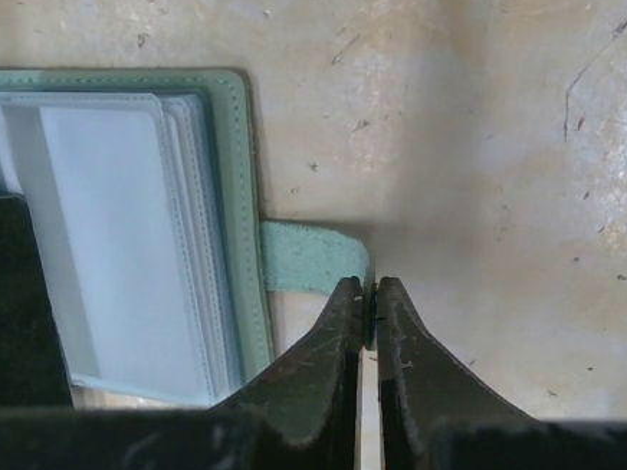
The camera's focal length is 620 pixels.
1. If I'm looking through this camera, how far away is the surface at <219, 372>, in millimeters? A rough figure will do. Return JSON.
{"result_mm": 187}
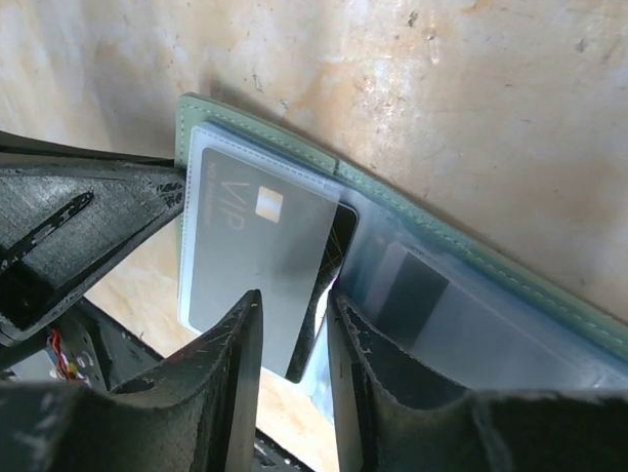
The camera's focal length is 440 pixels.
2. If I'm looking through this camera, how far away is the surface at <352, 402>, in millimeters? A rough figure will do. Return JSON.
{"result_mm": 81}
